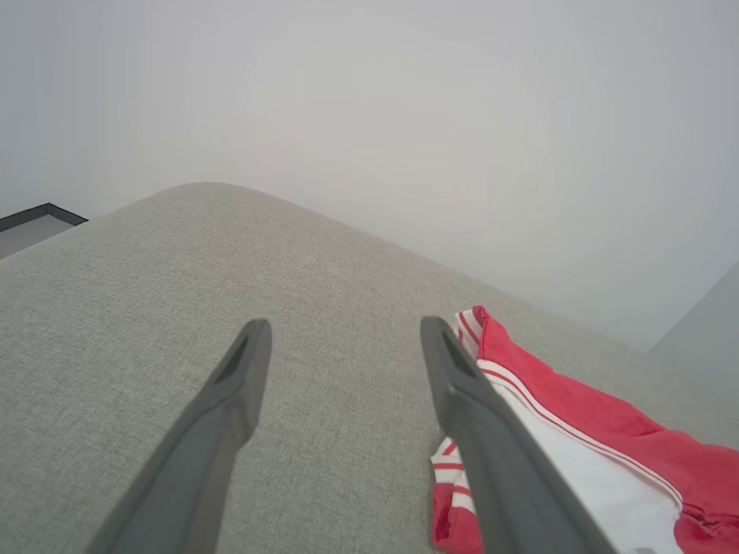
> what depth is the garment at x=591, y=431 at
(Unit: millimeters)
Approx. 298 millimeters
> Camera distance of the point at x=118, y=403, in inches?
Approx. 8.0 inches
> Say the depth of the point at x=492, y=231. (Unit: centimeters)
Approx. 65.7 centimeters
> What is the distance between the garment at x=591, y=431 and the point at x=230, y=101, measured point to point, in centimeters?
Approx. 68.0 centimeters
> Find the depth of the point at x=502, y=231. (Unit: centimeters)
Approx. 65.3 centimeters
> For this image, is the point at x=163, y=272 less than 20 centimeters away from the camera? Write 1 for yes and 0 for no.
0
